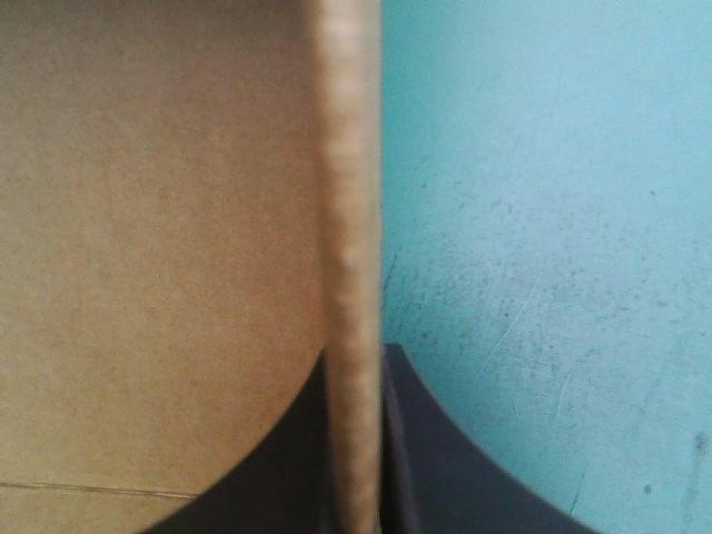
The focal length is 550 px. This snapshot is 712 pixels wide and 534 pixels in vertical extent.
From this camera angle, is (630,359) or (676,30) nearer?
(630,359)

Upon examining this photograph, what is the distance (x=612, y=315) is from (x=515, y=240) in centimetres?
7.2

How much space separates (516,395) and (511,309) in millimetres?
52

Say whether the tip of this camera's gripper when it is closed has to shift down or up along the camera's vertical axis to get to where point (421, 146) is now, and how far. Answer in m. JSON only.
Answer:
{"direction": "up", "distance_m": 0.100}

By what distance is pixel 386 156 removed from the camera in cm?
40.2

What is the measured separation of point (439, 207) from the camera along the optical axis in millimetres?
378

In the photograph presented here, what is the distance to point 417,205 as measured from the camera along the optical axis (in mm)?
383

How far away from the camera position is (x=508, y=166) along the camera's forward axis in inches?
14.81

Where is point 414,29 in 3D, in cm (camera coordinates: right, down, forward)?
(4.6, -16.5, 43.0)

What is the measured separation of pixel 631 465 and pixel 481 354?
0.098m

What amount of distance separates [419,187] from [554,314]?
4.82 inches

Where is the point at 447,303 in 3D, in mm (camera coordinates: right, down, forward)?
(60, 40, 356)

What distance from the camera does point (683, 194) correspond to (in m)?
0.343

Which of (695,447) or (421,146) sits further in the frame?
(421,146)

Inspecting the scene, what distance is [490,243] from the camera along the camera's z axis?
0.362 m

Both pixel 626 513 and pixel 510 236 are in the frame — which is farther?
pixel 510 236

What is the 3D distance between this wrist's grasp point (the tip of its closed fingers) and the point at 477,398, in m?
0.232

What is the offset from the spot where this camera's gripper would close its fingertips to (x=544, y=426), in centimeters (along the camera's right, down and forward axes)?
(10.8, 7.5, 19.7)

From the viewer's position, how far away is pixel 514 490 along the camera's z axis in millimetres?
68

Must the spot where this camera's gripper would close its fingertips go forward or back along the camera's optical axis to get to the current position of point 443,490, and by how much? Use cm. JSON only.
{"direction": "back", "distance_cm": 5.4}

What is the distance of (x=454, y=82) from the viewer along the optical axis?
0.407 meters

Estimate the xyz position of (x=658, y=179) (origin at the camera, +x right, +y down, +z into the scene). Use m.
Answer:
(0.191, -0.039, 0.350)

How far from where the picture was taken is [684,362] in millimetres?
313

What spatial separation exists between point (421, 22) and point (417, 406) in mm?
393

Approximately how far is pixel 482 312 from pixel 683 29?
241mm
